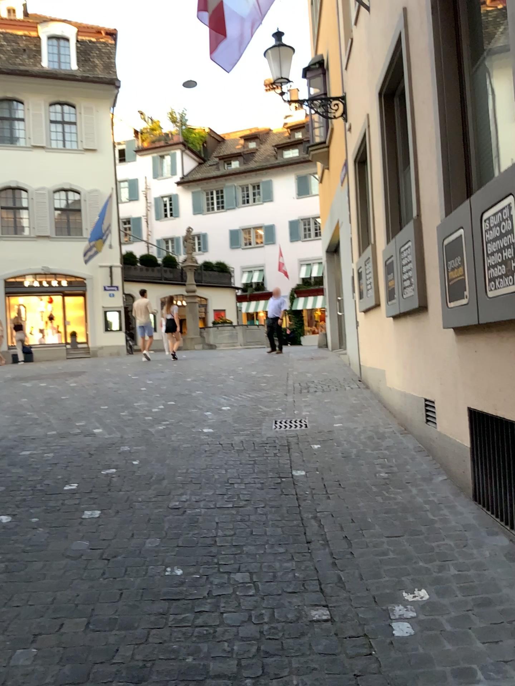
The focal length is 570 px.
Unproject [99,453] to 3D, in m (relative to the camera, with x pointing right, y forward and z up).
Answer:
(-1.34, 4.90, -1.00)

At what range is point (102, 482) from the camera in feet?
13.6

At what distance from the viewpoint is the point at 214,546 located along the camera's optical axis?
10.2ft

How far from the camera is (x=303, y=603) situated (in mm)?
2535

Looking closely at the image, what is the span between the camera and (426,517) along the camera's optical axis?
3.38 metres

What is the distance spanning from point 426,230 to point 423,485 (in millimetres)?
1785

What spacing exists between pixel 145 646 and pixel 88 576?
2.18ft

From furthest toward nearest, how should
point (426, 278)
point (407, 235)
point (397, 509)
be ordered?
point (407, 235), point (426, 278), point (397, 509)

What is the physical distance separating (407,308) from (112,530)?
2964 millimetres

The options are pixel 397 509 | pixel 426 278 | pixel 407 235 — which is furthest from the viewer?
pixel 407 235

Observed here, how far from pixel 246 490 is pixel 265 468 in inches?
19.3

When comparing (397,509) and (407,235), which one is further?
(407,235)

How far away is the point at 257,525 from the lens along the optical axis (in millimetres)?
3410

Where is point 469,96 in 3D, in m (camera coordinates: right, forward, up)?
(1.39, 3.74, 1.56)

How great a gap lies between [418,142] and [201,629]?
3.41m

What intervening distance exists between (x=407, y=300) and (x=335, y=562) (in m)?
2.60

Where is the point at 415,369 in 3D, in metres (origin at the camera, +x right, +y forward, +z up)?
(1.35, 4.86, -0.29)

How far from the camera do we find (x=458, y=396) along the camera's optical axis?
3691 mm

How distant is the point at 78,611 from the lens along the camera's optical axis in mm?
2510

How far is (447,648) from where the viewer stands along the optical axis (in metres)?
2.17

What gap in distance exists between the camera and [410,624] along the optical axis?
2330 millimetres

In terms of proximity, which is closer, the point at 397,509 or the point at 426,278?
the point at 397,509
